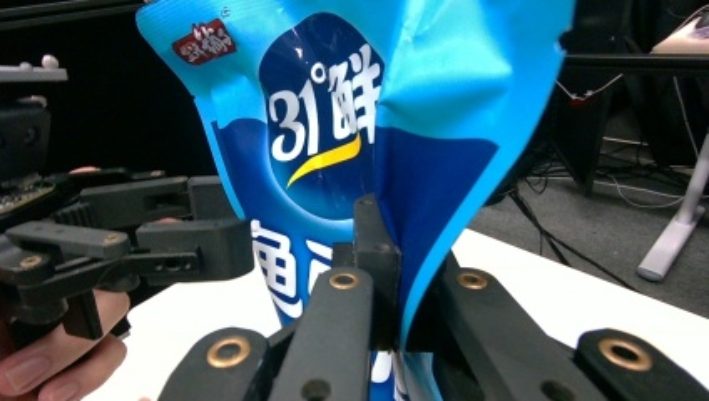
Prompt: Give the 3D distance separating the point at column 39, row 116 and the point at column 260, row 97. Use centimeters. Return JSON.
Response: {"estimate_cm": 9.9}

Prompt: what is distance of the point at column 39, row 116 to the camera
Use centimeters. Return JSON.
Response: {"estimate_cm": 15.4}

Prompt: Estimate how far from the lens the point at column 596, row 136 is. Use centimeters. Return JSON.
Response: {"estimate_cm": 135.3}

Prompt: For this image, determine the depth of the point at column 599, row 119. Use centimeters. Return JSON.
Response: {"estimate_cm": 131.2}

